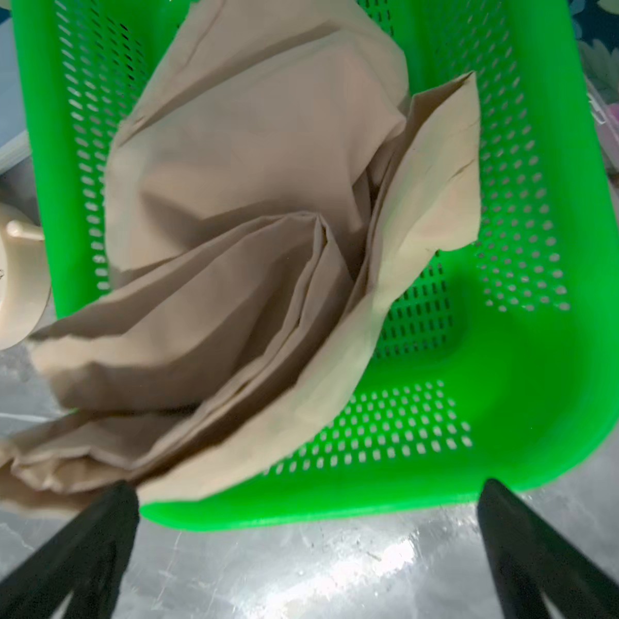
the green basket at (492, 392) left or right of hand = right
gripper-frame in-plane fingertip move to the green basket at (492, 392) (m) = 0.105 right, then 0.041 down
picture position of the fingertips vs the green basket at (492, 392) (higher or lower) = lower
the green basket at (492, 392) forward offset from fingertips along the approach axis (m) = 0.086
